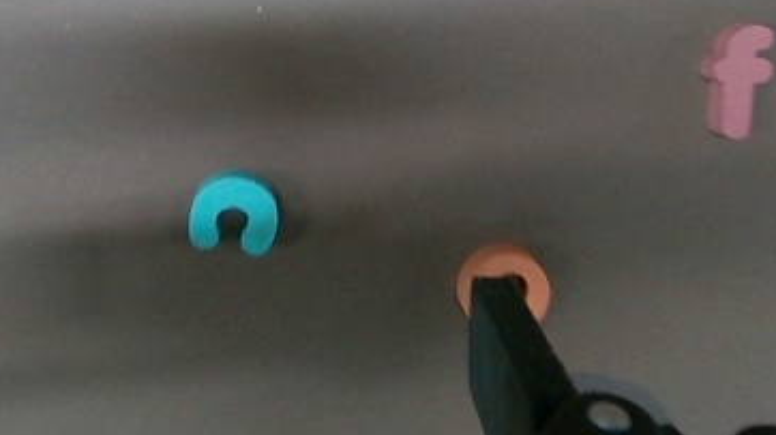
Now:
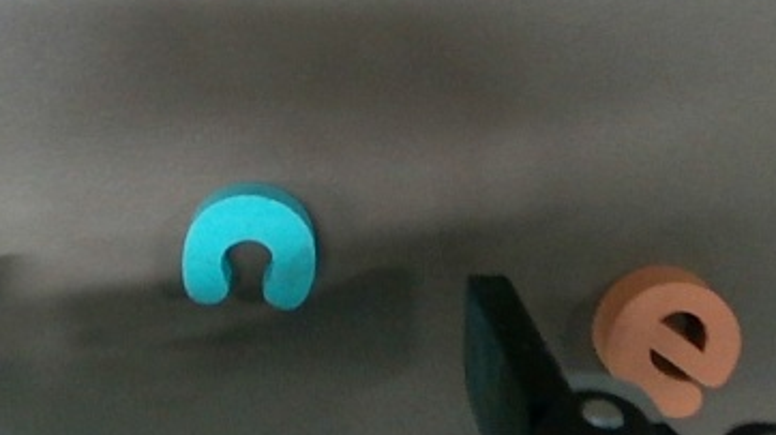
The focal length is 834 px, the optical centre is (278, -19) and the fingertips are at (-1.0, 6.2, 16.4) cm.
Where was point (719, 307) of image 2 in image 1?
[538, 273]
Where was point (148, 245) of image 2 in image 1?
[164, 207]
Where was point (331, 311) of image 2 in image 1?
[283, 256]
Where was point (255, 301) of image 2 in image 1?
[234, 248]
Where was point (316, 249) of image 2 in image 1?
[278, 216]
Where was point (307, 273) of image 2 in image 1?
[271, 232]
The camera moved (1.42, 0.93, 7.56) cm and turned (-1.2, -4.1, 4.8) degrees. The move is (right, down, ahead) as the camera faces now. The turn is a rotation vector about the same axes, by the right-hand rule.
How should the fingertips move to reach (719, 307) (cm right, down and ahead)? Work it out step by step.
In image 1: (538, 273)
Lens distortion: small
Without the rotation = (538, 273) rotated by (1.2, 4.1, -4.8) degrees = (627, 235)
Parallax in x = 627 - 719 = -92 px
Pixels from centre = 627 - 278 = 349 px
Depth = (focal length * move right - pixels from centre * move ahead) / parallax = (834 * 1.42 - 349 * 7.56) / (-92) = (1184.28 - 2638.44) / (-92) = -1454.16 / (-92) = 15.8 cm
Right of the camera = (x - centre x) * depth / focal length = (719 - 278) * 15.8 / 834 = 8.4 cm
Down from the camera = (y - centre y) * depth / focal length = (307 - (-19)) * 15.8 / 834 = 6.2 cm
From the fingertips = (right, down, depth) - fingertips = (8.4, 6.2, 15.8) - (-1.0, 6.2, 16.4) = (9.4, 0.0, -0.6) cm
If I closed now, would that point be between the fingertips? no
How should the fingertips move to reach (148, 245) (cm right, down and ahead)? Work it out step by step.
In image 1: (164, 207)
Lens distortion: small
Without the rotation = (164, 207) rotated by (1.2, 4.1, -4.8) degrees = (243, 193)
Parallax in x = 243 - 148 = 95 px
Pixels from centre = 243 - 278 = -35 px
Depth = (focal length * move right - pixels from centre * move ahead) / parallax = (834 * 1.42 - (-35) * 7.56) / 95 = (1184.28 - (-264.6)) / 95 = 1448.88 / 95 = 15.3 cm
Right of the camera = (x - centre x) * depth / focal length = (148 - 278) * 15.3 / 834 = -2.4 cm
Down from the camera = (y - centre y) * depth / focal length = (245 - (-19)) * 15.3 / 834 = 4.8 cm
From the fingertips = (right, down, depth) - fingertips = (-2.4, 4.8, 15.3) - (-1.0, 6.2, 16.4) = (-1.4, -1.4, -1.1) cm
If I closed now, would that point be between the fingertips? maybe
